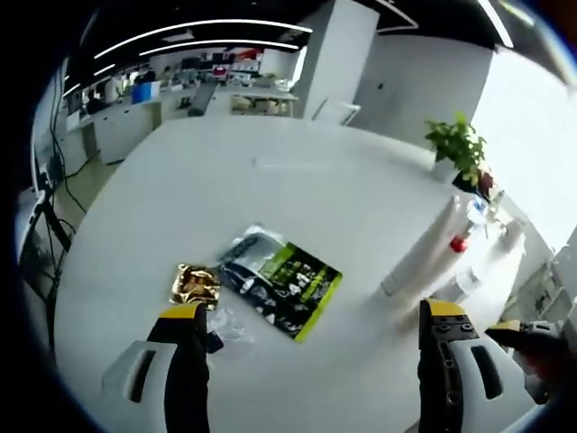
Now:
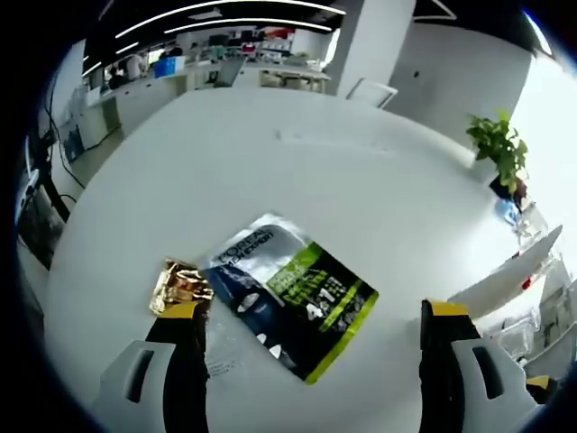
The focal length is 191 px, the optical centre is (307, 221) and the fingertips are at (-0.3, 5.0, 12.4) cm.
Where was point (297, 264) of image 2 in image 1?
[278, 258]
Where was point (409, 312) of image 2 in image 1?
[371, 287]
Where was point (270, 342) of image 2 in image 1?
[266, 312]
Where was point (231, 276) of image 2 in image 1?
[232, 270]
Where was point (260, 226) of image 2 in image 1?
[248, 235]
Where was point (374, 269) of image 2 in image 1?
[342, 257]
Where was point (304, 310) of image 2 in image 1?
[287, 288]
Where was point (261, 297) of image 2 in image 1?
[255, 282]
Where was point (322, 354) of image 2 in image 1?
[305, 319]
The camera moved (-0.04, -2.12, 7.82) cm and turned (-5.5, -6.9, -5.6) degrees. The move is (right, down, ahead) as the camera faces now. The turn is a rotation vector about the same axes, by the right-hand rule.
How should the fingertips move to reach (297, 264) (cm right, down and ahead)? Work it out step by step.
Match in image 1: (278, 258)
Lens distortion: small
Corrected for the turn = (278, 258) rotated by (5.5, 6.9, 5.6) degrees = (299, 237)
Shift in y = 237 − 264 = -27 px
Pixels from centre = 237 − 221 = 16 px
Depth = (focal length × move down − pixels from centre × move ahead) ÷ shift = (191 × (-2.12) − 16 × 7.82) ÷ (-27) = (-404.92 − 125.12) ÷ (-27) = -530.04 ÷ (-27) = 19.6 cm
Right of the camera = (x − centre x) × depth ÷ focal length = (297 − 307) × 19.6 ÷ 191 = -1.0 cm
Down from the camera = (y − centre y) × depth ÷ focal length = (264 − 221) × 19.6 ÷ 191 = 4.4 cm
From the fingertips = (right, down, depth) − fingertips = (-1.0, 4.4, 19.6) − (-0.3, 5.0, 12.4) = (-0.7, -0.6, 7.2) cm
Would closing now pinch that exact spot? no
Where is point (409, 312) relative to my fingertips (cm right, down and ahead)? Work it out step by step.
Match in image 1: (371, 287)
Lens distortion: too large to triangulate
Depth ≈ 17.7 cm
Right of the camera ≈ 11.7 cm
Down from the camera ≈ 10.3 cm
From the fingertips = (right, down, depth) − fingertips = (11.7, 10.3, 17.7) − (-0.3, 5.0, 12.4) = (12.0, 5.3, 5.3) cm
Would closing now pinch that exact spot? no
